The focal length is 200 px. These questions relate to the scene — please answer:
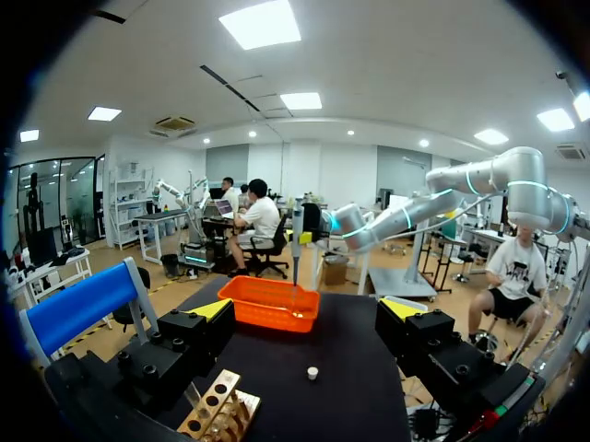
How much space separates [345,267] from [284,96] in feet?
8.499

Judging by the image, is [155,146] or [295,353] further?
[155,146]

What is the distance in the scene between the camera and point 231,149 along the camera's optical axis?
5.476 meters

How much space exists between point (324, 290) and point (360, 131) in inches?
135.79

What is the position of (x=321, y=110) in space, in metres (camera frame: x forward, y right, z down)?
(3.113, 0.314, -2.190)

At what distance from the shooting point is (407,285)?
2.101 meters

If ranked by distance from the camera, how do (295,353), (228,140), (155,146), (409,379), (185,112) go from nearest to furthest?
(295,353)
(409,379)
(185,112)
(155,146)
(228,140)

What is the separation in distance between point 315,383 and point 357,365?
0.379 feet

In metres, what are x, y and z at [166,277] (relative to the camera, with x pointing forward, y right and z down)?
(2.113, -1.860, 0.645)

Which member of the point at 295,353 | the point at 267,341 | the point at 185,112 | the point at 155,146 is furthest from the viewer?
the point at 155,146

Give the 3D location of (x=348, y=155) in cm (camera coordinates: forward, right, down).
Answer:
(496.3, 121.7, -203.8)

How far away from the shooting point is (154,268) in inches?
90.54

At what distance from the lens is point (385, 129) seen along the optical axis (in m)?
3.392

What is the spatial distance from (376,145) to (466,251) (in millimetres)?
3574

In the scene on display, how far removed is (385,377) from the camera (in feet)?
1.077

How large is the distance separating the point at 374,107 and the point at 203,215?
11.124ft

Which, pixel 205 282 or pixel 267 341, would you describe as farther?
pixel 205 282

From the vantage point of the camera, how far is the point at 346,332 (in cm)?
50.5

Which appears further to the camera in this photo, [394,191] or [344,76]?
[394,191]

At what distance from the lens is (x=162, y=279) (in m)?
2.044

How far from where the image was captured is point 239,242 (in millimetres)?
2345

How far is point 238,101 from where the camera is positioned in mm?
2583

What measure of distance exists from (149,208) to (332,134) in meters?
4.919
